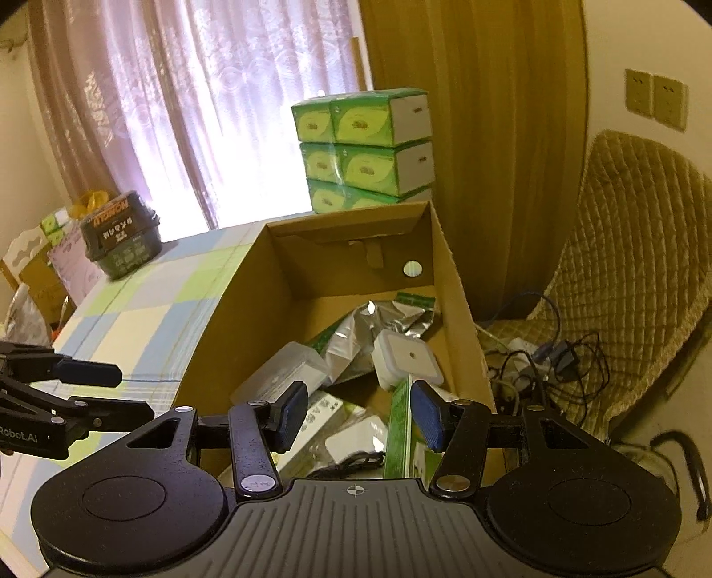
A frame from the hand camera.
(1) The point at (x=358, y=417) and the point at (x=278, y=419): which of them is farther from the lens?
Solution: the point at (x=358, y=417)
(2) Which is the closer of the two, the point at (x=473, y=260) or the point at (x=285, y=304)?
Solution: the point at (x=285, y=304)
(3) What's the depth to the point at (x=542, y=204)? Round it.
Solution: 28 inches
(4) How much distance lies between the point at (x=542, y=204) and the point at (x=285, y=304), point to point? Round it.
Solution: 26 inches
